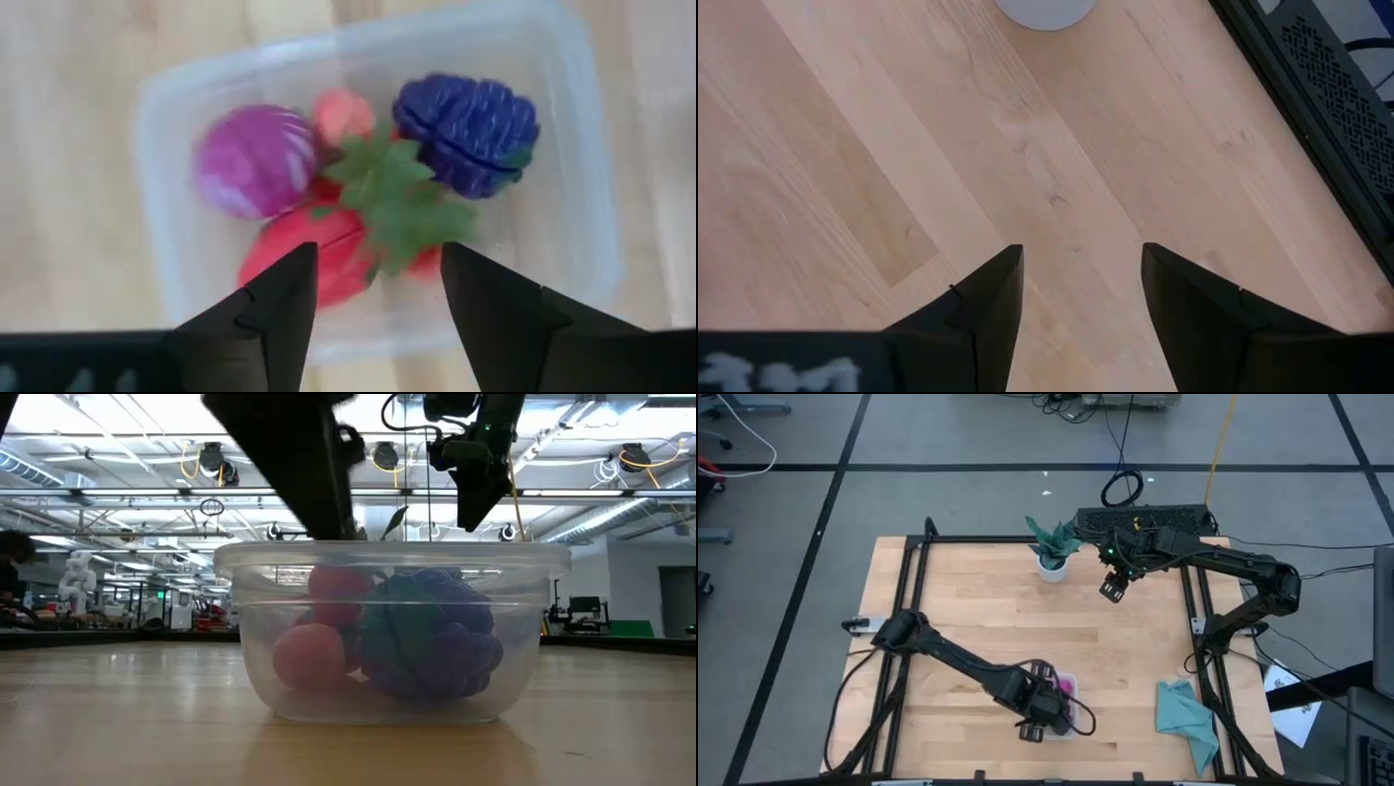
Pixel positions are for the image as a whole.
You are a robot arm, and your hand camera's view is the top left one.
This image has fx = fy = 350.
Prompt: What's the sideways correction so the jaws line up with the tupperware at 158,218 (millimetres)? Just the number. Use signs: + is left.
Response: +117

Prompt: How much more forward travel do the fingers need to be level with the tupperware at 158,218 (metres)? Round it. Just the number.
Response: 0.08

